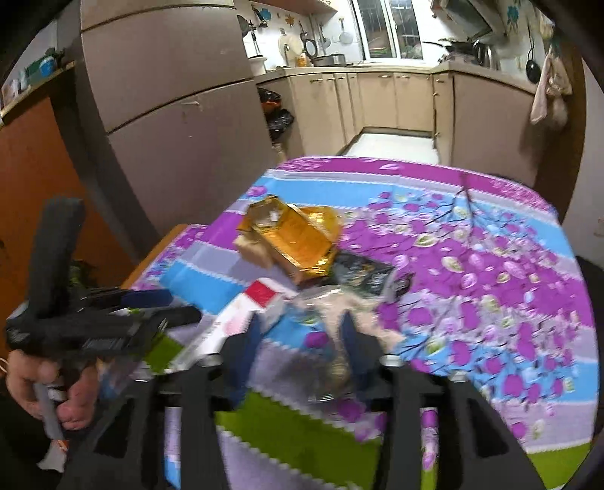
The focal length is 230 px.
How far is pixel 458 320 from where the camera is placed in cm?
16.4

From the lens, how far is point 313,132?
4.225ft

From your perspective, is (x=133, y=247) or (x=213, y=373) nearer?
(x=213, y=373)

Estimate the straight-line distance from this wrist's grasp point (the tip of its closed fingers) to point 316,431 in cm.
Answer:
8.8

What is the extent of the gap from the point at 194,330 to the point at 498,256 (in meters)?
0.348

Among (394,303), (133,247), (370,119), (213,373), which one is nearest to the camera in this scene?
(213,373)

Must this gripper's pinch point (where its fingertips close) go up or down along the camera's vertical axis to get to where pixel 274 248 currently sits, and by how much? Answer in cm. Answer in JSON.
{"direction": "up", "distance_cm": 4.5}

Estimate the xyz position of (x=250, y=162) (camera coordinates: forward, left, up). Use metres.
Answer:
(0.785, 0.186, 0.347)

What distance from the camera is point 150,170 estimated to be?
1.547 ft

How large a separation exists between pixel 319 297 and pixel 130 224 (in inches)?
28.78

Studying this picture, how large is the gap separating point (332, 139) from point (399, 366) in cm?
175.8

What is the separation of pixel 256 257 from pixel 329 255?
0.089 meters

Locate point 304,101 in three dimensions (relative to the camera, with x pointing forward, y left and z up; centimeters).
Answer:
(111.6, -2.0, 89.6)

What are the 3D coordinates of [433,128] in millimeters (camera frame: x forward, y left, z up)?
(1828, -1360, 1320)

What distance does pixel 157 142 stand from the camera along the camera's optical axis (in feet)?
1.509

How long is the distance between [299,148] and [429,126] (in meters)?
1.695

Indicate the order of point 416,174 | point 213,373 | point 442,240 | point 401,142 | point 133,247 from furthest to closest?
point 401,142 > point 133,247 > point 416,174 > point 442,240 > point 213,373

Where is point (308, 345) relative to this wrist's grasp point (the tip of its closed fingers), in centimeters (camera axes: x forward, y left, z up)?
(5.5, -0.5, -3.7)

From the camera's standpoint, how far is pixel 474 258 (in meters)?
0.205

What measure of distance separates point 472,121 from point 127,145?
1269 millimetres

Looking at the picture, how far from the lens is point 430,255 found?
0.224 meters

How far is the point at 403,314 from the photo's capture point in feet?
0.606

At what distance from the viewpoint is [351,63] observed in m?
1.961

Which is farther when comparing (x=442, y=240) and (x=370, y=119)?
(x=370, y=119)

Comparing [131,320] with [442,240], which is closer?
[131,320]

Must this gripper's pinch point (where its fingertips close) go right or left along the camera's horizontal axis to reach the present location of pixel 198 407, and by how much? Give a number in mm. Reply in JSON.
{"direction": "left", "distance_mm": 33}

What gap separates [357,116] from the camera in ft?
6.551
